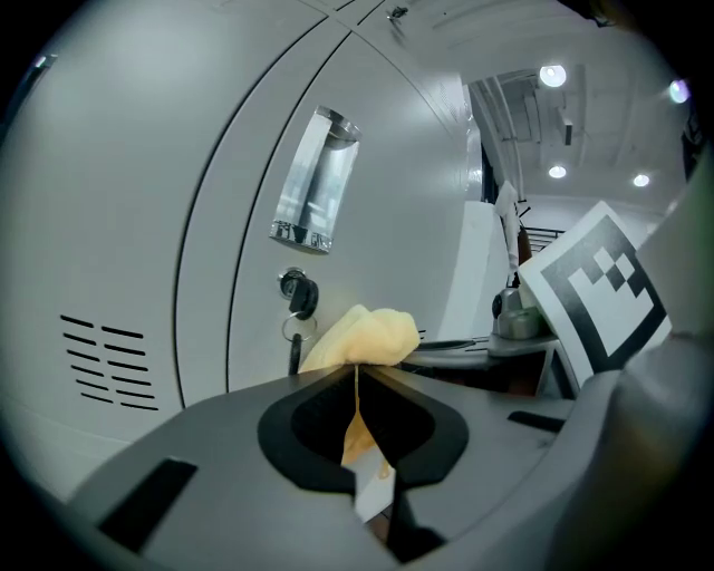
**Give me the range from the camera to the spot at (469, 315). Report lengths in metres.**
0.241 metres

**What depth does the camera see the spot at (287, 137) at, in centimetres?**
8.1 centimetres

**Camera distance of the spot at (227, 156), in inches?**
2.6 inches

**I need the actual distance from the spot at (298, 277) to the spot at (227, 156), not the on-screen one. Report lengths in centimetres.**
8.4 centimetres

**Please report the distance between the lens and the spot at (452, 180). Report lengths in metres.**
0.217 metres

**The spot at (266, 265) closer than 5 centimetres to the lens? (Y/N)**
N

